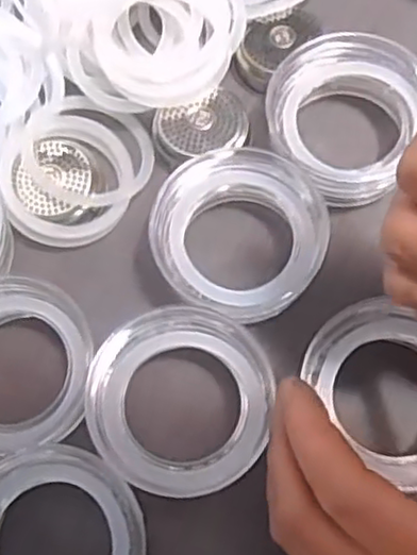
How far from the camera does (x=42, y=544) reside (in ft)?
0.933

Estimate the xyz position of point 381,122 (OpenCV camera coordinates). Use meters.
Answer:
(0.078, -0.069, 0.329)

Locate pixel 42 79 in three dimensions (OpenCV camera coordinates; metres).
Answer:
(-0.076, -0.091, 0.329)

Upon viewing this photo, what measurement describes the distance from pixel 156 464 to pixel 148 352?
0.138 feet

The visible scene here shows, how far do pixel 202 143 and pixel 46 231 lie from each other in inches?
3.13

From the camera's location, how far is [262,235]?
0.314m

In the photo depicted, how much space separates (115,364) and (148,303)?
42mm

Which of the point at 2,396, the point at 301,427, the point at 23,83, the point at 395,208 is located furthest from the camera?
the point at 23,83

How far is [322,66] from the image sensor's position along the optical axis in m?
0.310

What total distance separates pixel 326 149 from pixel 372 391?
0.109m

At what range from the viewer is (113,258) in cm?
31.6

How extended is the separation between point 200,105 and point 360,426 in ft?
0.501

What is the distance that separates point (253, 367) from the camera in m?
0.278

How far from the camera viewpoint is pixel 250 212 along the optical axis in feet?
1.046

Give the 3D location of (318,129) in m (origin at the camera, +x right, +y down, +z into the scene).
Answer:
(0.049, -0.067, 0.329)

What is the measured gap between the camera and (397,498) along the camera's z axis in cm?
21.5

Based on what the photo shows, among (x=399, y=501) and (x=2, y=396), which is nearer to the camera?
(x=399, y=501)

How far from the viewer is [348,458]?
218mm

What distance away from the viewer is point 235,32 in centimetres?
33.1

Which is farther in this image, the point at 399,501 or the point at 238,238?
the point at 238,238

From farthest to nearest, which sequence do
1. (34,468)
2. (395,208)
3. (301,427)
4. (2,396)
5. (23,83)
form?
(23,83)
(2,396)
(34,468)
(301,427)
(395,208)

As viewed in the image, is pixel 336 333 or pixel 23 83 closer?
pixel 336 333

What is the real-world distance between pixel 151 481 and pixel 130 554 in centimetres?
2.6
